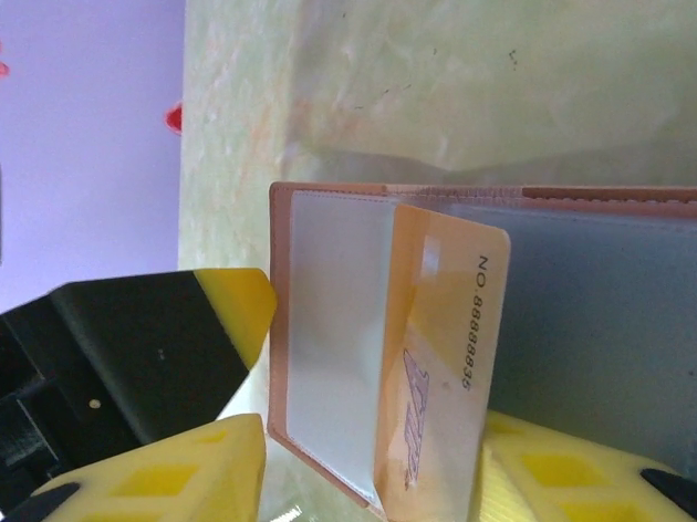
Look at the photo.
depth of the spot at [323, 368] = 14.1 cm
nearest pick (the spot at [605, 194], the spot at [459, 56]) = the spot at [605, 194]
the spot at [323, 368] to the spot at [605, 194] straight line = 9.6 cm
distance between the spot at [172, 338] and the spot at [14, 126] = 48.3 cm
